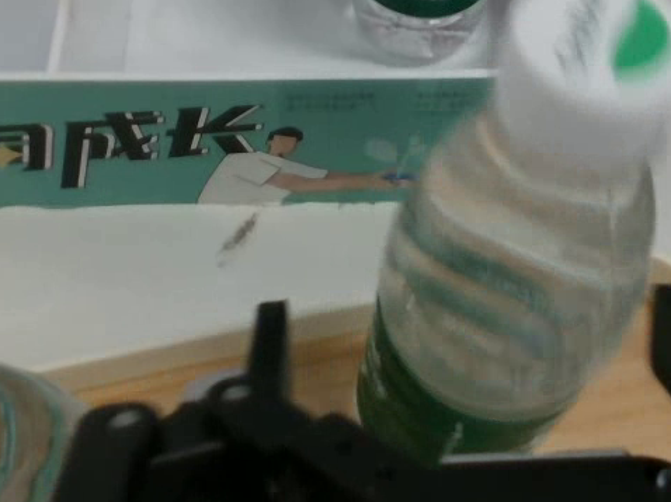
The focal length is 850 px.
- What is the distance between the camera and the bottle at (x=513, y=293)? (in millimetres) Roughly is fine.
= 171
- From where this photo was taken, how far away is the point at (x=317, y=442)? (in millimetres) Roughly is fine.
= 117
- Of the point at (x=280, y=321) and the point at (x=170, y=396), which sits deeper in the scene?
= point at (x=170, y=396)
- Camera-to-point at (x=611, y=394) range? (in millimetres) Roughly is fine.
= 316
- does the point at (x=597, y=387) exceed 240 mm in distance from the camera
(Y/N)
= Y
- How far apart are the bottle at (x=513, y=293) and the point at (x=44, y=424) in real space, point to point? (in millimetres) Roughly is fine.
= 92
- Now find how far the point at (x=597, y=387) is from the point at (x=447, y=188). (in millimetres) Roughly is fine.
= 174
- I want to know how far the point at (x=447, y=188) is from the camera. (in millimetres) Roughly is fine.
= 173
